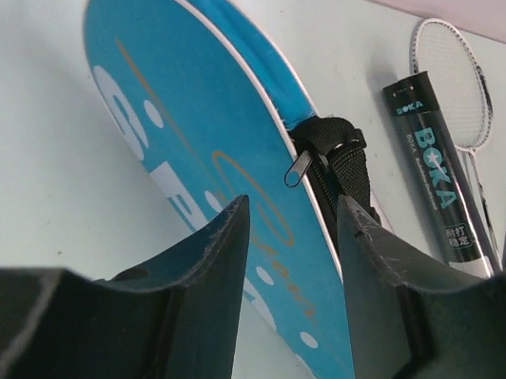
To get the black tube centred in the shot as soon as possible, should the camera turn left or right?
Right
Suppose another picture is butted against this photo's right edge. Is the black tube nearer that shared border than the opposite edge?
Yes
